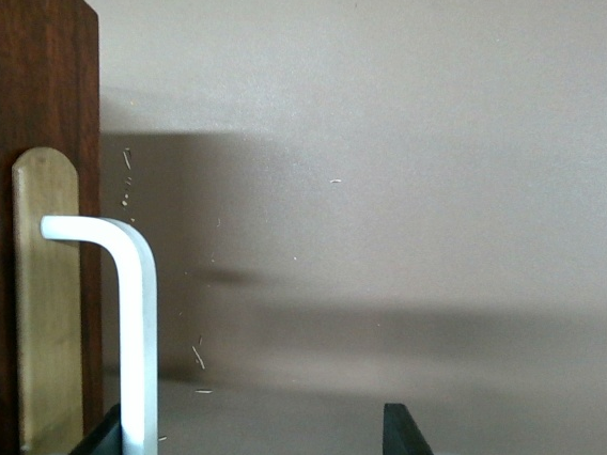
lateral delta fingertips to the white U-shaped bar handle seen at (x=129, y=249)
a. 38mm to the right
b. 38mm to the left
b. 38mm to the left
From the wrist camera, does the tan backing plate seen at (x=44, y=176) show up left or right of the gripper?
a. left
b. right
a. left
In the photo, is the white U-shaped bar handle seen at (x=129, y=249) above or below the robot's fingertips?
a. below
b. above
b. above
